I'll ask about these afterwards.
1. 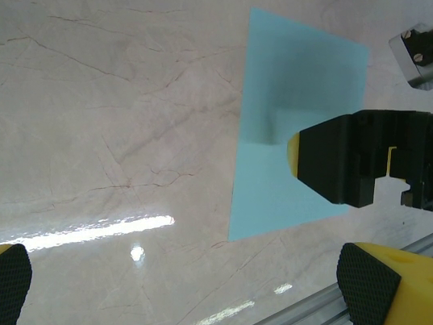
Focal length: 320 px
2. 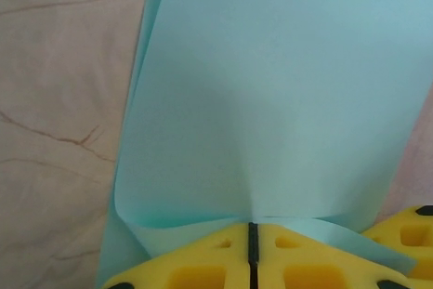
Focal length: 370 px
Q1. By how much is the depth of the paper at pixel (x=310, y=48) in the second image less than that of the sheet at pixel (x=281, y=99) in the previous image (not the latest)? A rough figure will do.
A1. 7 in

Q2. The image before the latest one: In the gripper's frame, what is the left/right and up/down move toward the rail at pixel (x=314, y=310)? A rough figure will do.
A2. Right: 6 in, down: 10 in

